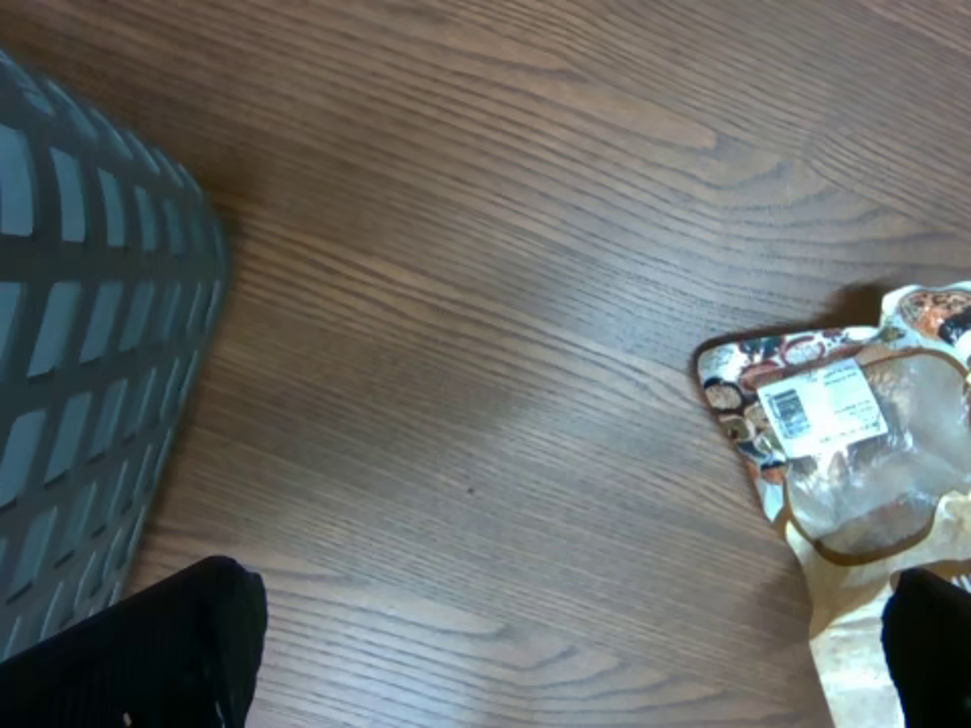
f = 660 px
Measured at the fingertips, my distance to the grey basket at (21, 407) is 0.153 metres.
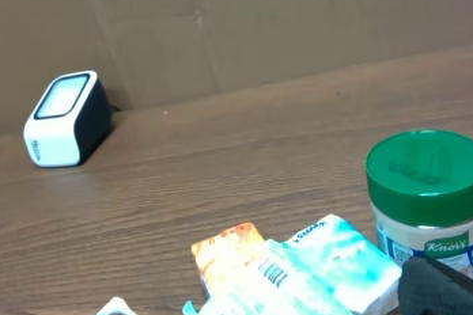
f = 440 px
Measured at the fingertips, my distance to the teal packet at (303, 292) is 0.186 metres.
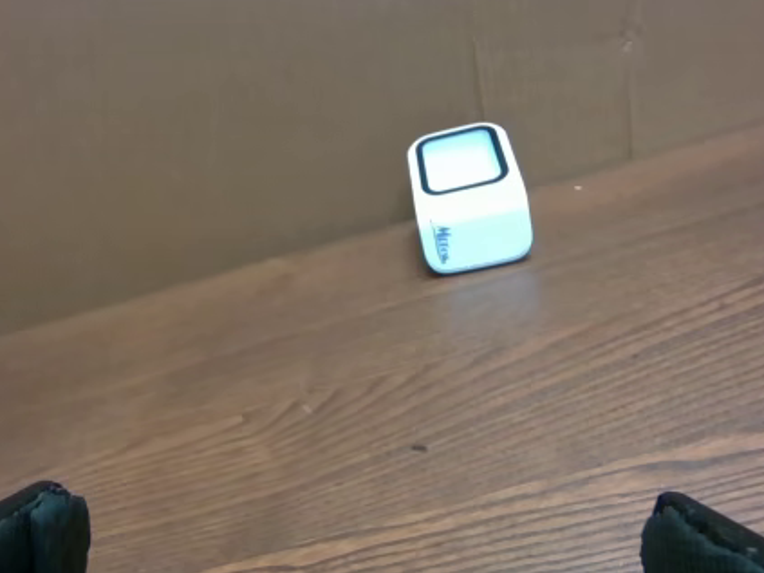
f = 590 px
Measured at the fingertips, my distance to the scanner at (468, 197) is 0.408 metres.
